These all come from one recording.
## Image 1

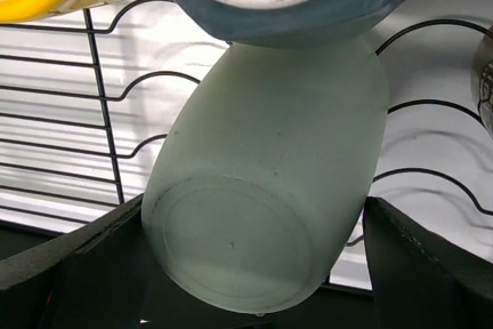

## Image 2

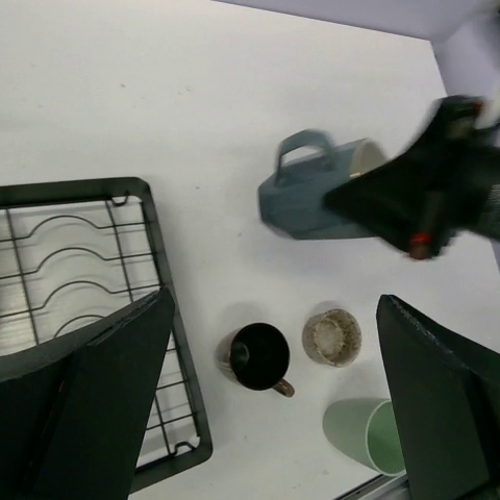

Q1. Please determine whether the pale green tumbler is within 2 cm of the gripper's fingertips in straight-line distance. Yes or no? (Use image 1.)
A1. no

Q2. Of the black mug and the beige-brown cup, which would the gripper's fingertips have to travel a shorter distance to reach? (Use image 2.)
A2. black mug

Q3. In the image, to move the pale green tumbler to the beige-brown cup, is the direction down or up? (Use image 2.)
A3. up

